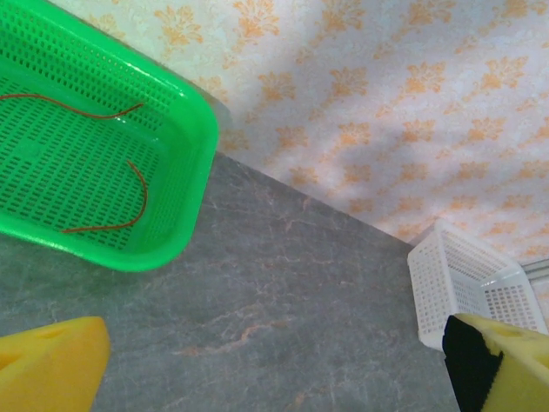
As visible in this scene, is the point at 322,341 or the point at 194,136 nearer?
the point at 194,136

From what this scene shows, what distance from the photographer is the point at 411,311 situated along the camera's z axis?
67.7 centimetres

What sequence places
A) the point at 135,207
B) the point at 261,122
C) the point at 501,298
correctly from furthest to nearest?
the point at 501,298, the point at 261,122, the point at 135,207

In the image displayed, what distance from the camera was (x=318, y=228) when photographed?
2.056 ft

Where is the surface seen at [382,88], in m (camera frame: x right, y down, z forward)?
(0.143, -0.157, 0.455)

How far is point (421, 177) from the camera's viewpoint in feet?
1.963

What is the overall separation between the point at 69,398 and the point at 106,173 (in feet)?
1.314

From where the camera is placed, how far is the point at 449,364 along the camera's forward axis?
0.306 ft

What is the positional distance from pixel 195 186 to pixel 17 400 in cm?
33.5

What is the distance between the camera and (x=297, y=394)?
457 millimetres

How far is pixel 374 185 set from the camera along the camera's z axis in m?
0.621

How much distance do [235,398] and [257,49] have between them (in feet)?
1.399

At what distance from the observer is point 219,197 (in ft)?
1.730

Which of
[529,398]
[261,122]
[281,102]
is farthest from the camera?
[261,122]

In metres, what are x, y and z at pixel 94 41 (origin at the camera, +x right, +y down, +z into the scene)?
(-0.214, -0.196, 0.400)

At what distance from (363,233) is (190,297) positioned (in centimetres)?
39.6

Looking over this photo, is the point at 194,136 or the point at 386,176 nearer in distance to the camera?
the point at 194,136

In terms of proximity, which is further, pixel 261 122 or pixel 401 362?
pixel 401 362

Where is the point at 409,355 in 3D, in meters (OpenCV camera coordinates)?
(0.243, 0.269, 0.617)

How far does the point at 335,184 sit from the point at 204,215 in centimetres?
25.5

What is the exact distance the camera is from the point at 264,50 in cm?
42.1

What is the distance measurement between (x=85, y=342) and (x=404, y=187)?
610 millimetres

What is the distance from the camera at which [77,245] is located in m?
0.293
